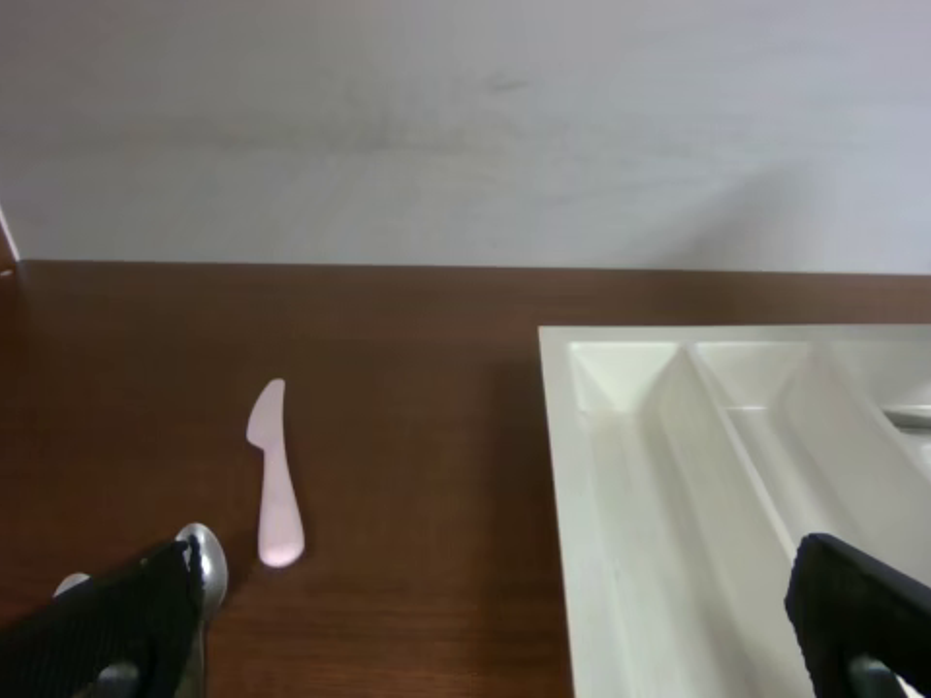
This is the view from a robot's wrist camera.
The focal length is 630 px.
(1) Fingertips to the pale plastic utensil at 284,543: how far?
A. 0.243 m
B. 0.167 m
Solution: A.
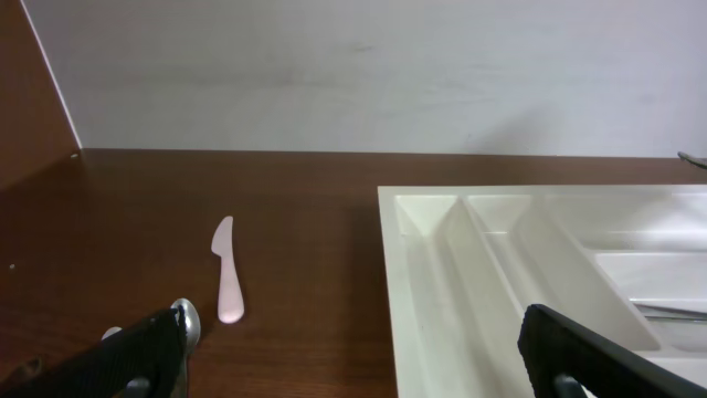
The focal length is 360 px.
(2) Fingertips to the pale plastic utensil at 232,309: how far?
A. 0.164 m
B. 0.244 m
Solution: B.
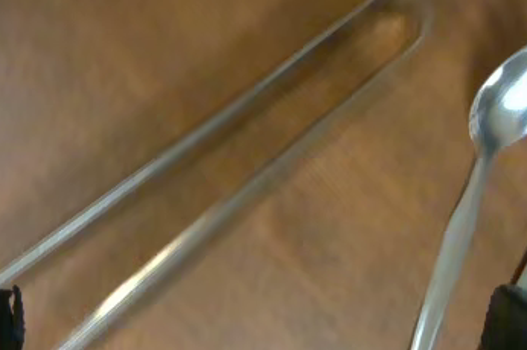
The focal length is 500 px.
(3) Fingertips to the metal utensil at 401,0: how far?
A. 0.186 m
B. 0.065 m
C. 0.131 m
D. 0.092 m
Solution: C.
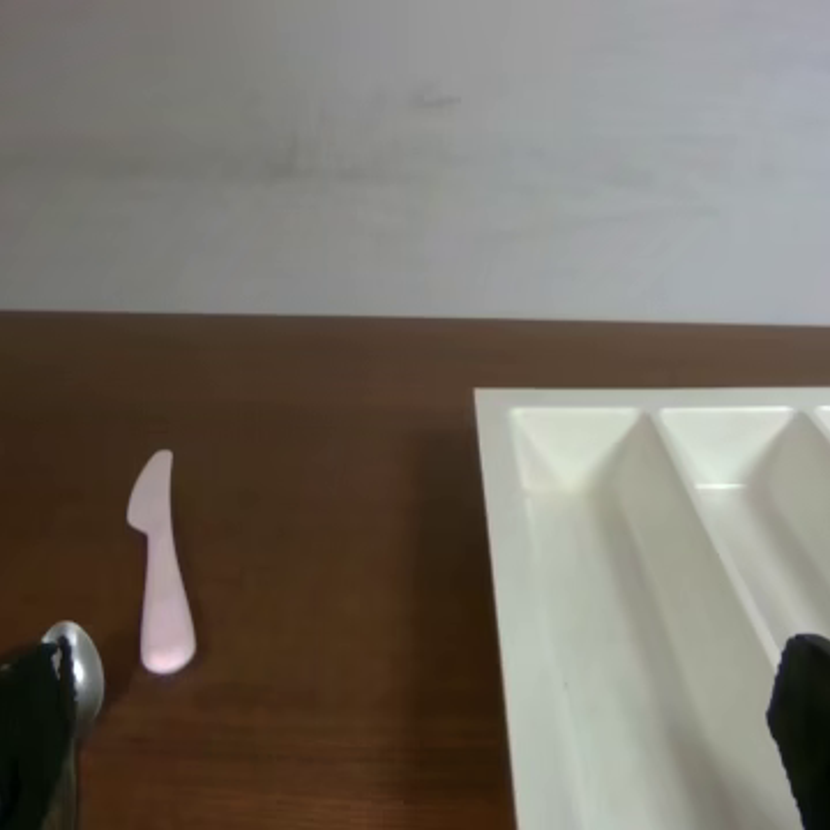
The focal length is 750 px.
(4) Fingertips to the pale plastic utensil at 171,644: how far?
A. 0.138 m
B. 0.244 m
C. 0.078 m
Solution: B.
